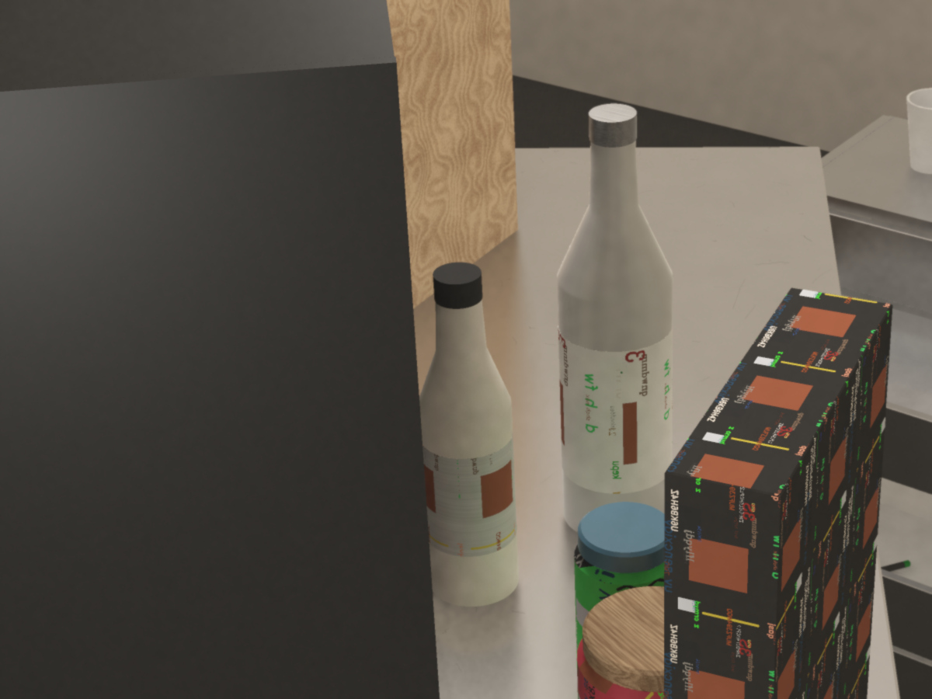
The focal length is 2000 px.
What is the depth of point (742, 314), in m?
1.64
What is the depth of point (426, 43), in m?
1.60
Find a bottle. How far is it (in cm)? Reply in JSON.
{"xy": [614, 336], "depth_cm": 128.9}
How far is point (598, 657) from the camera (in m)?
1.10
